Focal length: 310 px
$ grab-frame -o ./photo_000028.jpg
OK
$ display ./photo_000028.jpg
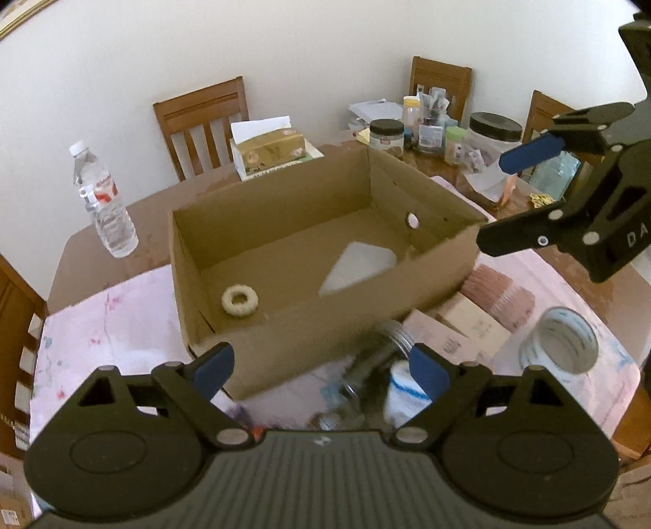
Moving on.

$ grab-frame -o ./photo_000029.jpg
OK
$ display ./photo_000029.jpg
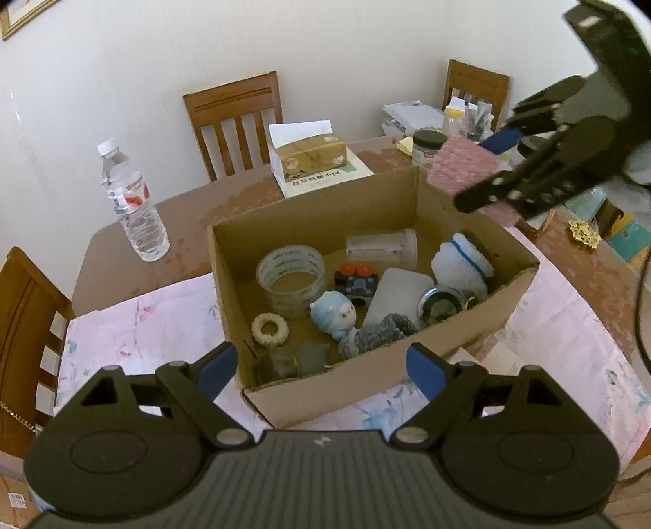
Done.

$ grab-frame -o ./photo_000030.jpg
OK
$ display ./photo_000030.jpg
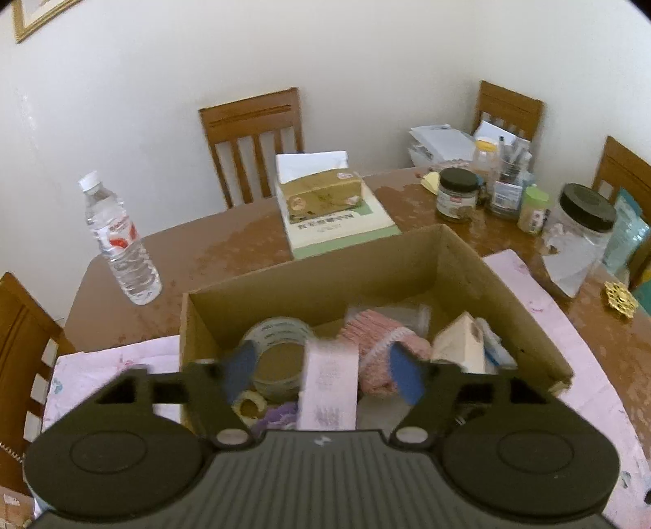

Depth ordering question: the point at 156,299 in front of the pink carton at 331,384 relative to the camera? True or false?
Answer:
False.
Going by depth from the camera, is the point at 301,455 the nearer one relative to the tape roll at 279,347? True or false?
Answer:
True.
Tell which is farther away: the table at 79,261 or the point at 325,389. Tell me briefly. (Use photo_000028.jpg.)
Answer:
The table at 79,261 is further away.
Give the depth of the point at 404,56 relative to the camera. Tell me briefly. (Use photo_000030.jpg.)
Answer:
Depth: 105.1 centimeters.
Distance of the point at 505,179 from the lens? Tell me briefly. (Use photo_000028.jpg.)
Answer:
Close to 41.8 centimeters.
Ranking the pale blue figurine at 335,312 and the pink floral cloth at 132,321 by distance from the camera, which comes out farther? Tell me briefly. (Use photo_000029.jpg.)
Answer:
The pink floral cloth.
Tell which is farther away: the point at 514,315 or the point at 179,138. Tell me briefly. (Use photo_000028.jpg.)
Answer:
The point at 179,138 is farther.
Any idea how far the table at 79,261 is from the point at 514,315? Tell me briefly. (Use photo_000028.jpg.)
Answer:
It's about 72.3 centimeters.
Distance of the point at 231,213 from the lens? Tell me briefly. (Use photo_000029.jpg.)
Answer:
It's 54.2 centimeters away.
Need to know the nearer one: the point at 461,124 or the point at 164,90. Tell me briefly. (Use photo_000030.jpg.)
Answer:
The nearer one is the point at 164,90.
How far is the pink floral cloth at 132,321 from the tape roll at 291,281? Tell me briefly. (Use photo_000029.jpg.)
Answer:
My estimate is 23.7 centimeters.
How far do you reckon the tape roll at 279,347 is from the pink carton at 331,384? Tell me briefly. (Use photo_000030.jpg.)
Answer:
Roughly 13.7 centimeters in a straight line.
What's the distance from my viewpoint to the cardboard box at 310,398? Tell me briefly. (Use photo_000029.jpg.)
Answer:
About 22.2 centimeters from the camera.
